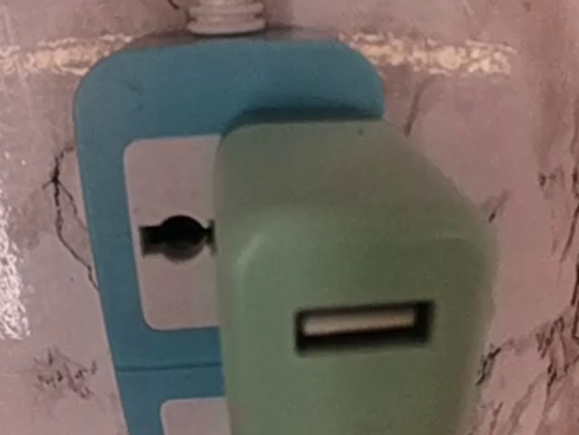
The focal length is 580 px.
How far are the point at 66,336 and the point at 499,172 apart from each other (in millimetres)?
110

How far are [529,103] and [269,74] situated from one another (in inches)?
2.72

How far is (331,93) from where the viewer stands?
8.6cm

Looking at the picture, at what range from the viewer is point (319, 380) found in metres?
0.05

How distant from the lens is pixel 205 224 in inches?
3.64

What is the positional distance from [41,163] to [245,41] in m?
0.06

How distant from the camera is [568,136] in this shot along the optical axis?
0.13 metres

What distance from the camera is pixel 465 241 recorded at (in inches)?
1.92

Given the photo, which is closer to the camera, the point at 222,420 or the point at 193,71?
the point at 193,71

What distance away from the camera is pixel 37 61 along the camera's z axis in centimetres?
10.8

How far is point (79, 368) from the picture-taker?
135 millimetres

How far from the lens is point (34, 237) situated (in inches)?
4.78

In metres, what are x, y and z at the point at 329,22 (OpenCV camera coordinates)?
(0.008, -0.039, 0.112)

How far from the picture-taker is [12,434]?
14.0 centimetres

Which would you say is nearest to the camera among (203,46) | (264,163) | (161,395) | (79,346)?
(264,163)

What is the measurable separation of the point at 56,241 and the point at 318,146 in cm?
8.1

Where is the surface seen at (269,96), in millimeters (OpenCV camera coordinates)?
(-3, -18, 86)

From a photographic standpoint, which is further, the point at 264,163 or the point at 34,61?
the point at 34,61

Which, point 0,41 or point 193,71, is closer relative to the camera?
point 193,71

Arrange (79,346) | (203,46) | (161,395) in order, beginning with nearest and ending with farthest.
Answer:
1. (203,46)
2. (161,395)
3. (79,346)

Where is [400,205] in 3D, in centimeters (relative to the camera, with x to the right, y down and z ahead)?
(0.9, -0.1, 4.9)

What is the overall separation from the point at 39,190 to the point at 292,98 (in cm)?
6.4
